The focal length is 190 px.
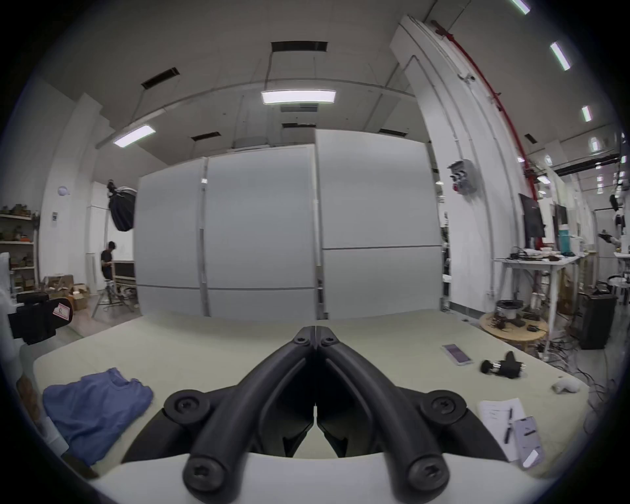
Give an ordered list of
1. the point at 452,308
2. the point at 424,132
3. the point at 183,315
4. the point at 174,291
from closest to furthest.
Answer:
the point at 183,315
the point at 174,291
the point at 452,308
the point at 424,132

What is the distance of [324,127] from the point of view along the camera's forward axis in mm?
6151

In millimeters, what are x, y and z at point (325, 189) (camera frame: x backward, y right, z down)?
(-1500, 85, -526)

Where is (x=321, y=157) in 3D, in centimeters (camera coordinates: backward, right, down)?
(-150.1, 5.5, -83.7)

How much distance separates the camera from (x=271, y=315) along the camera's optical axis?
148.6 centimetres

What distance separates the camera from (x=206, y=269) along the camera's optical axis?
4.790 ft

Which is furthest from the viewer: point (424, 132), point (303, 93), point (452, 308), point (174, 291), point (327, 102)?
point (424, 132)

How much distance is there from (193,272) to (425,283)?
213.8 centimetres

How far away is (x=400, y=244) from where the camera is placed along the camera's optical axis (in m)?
1.53

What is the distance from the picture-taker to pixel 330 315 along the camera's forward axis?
1.49 metres

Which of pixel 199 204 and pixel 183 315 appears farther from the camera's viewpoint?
pixel 199 204

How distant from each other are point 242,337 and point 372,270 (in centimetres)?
111.7

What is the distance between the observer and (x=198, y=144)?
5.95 meters

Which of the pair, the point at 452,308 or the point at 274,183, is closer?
the point at 274,183

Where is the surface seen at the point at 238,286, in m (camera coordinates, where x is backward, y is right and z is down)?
(-1.475, -0.644, 0.289)

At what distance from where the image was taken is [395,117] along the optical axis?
512.1cm

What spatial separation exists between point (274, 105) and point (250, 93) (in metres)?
0.98

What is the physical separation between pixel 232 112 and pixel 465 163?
653.5 cm

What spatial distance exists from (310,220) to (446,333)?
4.048ft

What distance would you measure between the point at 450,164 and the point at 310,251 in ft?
7.38

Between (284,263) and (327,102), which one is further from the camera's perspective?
(327,102)

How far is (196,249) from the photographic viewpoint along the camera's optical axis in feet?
4.75

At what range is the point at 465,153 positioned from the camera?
1.58m
